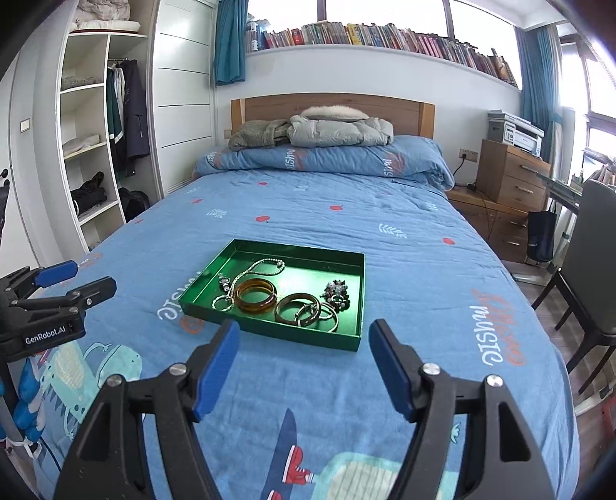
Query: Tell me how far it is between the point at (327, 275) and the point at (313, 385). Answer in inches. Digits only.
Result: 9.4
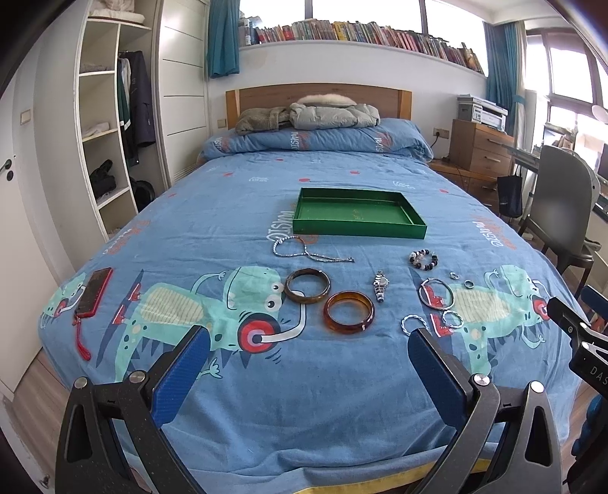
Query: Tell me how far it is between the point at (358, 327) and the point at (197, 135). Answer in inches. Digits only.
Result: 80.1
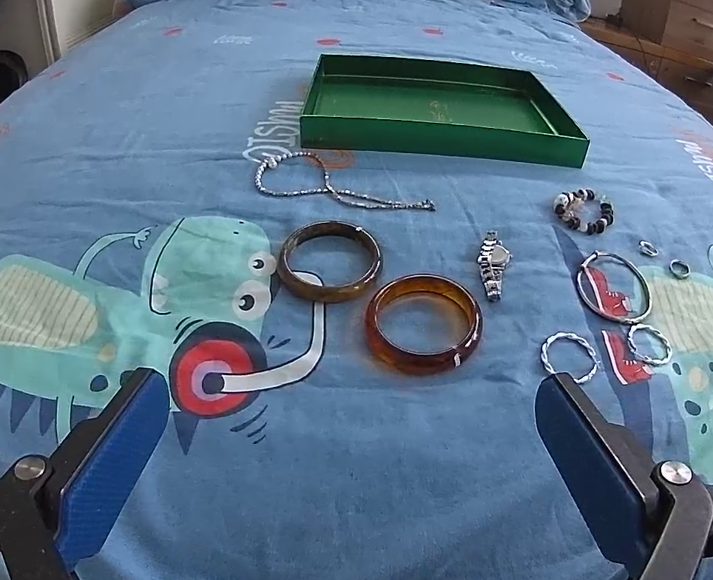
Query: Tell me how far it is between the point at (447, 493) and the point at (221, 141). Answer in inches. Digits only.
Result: 15.4
